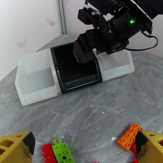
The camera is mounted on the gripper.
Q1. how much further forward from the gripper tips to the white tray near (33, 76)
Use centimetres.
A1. ~31.6 cm

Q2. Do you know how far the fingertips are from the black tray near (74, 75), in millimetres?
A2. ~244 mm

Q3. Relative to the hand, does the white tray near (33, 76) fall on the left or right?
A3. Left

